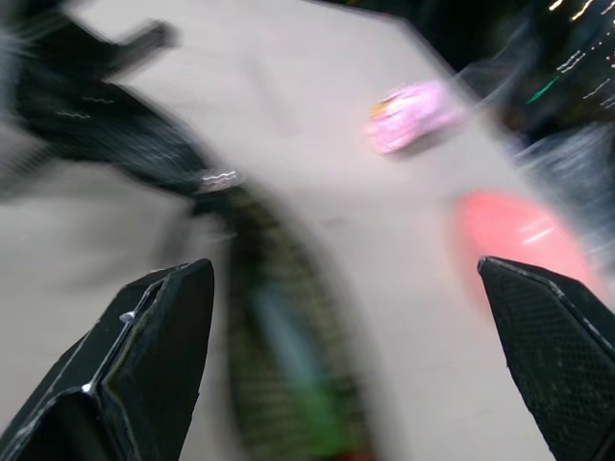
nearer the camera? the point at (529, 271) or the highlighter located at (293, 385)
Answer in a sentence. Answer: For the point at (529, 271) versus the highlighter located at (293, 385), closer to the camera is the point at (529, 271).
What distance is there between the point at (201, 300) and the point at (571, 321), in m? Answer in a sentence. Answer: distance from the point at (201, 300) to the point at (571, 321) is roughly 0.075 metres
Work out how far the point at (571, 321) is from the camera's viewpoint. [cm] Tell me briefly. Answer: The point at (571, 321) sits 6.6 centimetres from the camera.
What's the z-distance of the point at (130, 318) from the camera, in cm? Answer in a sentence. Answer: In this image, the depth of the point at (130, 318) is roughly 6.5 centimetres.
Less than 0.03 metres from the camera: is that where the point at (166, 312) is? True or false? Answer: False.
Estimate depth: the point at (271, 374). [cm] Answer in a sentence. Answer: In this image, the depth of the point at (271, 374) is roughly 22.1 centimetres.
